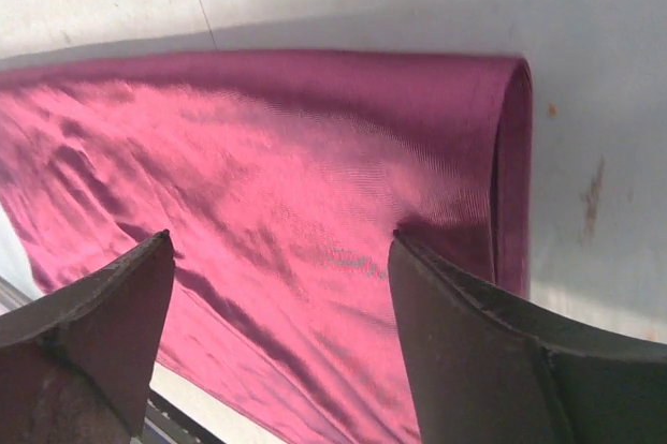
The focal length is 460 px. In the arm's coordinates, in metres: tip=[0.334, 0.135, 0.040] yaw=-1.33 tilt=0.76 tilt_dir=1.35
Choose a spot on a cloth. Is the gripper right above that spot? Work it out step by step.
Cloth: at (279, 153)
Going straight down, the gripper lands at: (325, 205)
Gap right in the picture ≈ -0.020 m
Gap up in the picture ≈ 0.015 m
Picture right, in the arm's axes = (cos(yaw), sin(yaw)) = (cos(-1.33), sin(-1.33)) = (0.238, -0.971)
Picture up, in the arm's axes = (-sin(yaw), cos(yaw)) = (0.971, 0.238)
Move = gap right * picture right + gap up * picture up = -0.020 * (0.238, -0.971) + 0.015 * (0.971, 0.238) = (0.010, 0.023) m
Goal = tip + move = (0.334, 0.135) + (0.010, 0.023) = (0.344, 0.158) m
Distance to move = sqrt(0.010^2 + 0.023^2) = 0.025 m
Lined up (within 0.02 m)? 0.025 >= 0.02, so no
